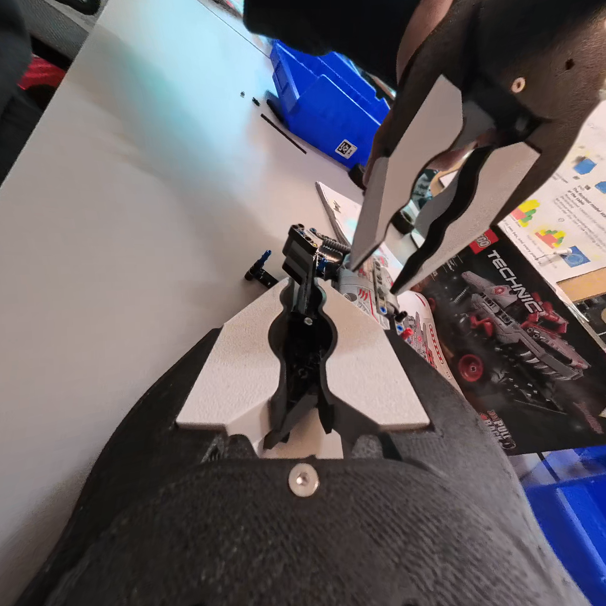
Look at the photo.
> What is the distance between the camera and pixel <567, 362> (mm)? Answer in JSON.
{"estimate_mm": 260}
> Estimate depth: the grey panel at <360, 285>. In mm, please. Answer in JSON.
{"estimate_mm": 169}
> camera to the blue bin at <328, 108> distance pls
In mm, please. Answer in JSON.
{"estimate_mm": 443}
